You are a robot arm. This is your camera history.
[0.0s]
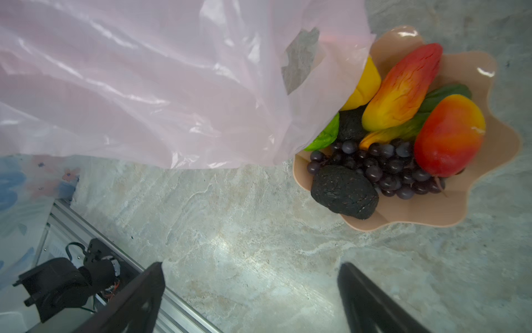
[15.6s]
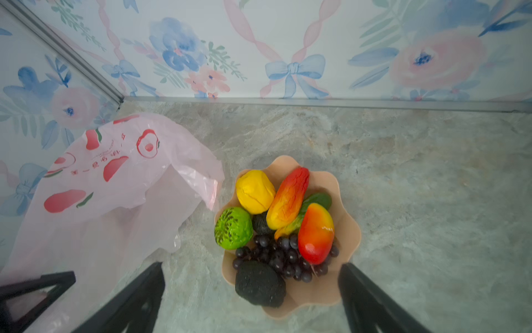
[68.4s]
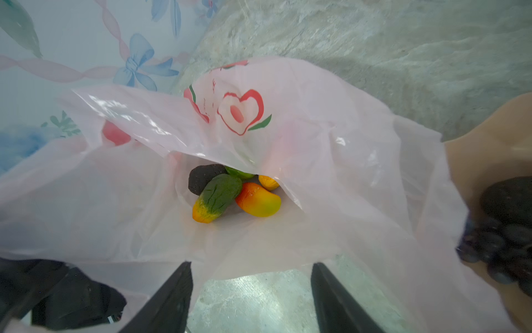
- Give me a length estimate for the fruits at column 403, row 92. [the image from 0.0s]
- Somewhere around 119 mm.
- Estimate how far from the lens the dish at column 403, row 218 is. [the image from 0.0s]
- It's 241 mm away.
